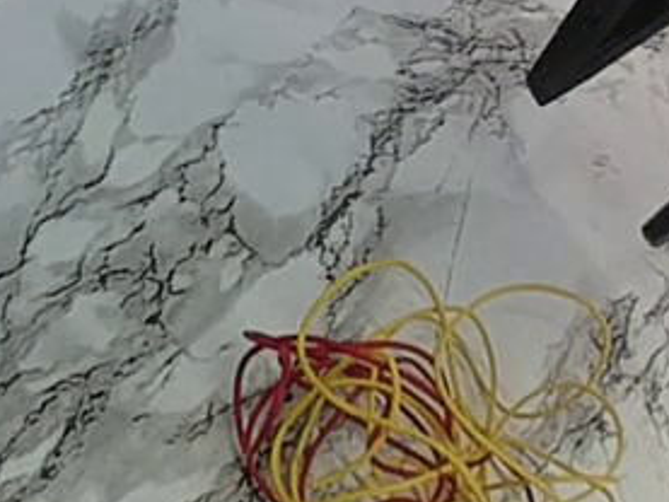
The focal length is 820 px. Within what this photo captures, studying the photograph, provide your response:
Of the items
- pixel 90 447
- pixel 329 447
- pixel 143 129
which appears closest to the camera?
pixel 90 447

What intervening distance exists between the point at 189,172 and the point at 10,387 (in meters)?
0.092

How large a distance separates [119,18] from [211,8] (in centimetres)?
3.8

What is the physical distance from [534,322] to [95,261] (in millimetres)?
157

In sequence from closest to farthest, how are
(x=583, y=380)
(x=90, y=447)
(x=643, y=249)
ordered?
(x=90, y=447) < (x=583, y=380) < (x=643, y=249)

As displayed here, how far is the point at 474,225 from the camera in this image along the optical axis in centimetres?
30.0

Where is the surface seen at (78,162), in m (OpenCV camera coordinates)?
(-0.078, -0.027, 0.240)

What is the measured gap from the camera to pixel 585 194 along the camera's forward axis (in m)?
0.339

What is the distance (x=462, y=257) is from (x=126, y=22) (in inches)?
5.73

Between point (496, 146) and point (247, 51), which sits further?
point (496, 146)

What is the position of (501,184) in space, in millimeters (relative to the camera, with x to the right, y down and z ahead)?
(66, -26, 317)

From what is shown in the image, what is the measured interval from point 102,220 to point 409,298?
103 millimetres

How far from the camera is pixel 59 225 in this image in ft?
0.746

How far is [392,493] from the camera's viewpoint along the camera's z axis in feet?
0.764

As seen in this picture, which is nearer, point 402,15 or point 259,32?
point 259,32

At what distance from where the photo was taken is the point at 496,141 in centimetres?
33.0

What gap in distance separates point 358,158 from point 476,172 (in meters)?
0.053

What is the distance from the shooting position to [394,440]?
240mm

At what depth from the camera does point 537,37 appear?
38.3 cm

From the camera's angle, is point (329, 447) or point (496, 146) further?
point (496, 146)

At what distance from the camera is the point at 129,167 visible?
0.247 metres

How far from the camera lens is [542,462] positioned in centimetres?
26.3

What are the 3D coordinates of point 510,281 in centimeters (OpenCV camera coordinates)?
(6.5, 1.1, 29.5)
